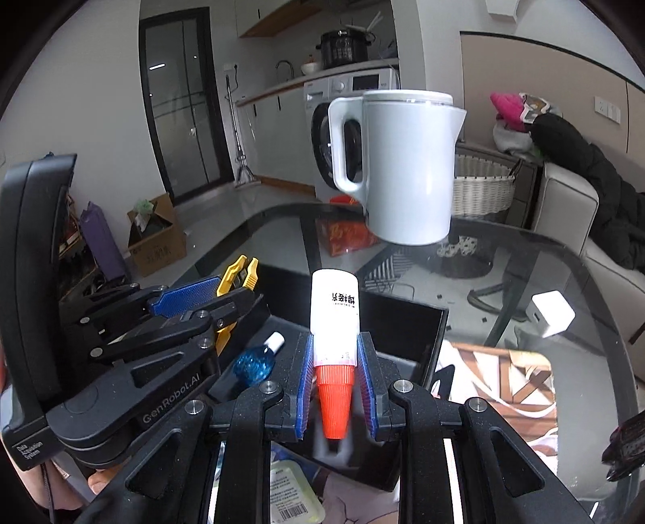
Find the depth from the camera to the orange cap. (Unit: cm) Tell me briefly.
The orange cap is at a depth of 10.1 centimeters.
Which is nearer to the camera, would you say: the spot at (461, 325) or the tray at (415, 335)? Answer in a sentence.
Of the spot at (461, 325) and the tray at (415, 335), the lower depth value goes to the tray at (415, 335).
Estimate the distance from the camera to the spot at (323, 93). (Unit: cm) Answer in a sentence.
The spot at (323, 93) has a depth from the camera of 104.7 centimeters.
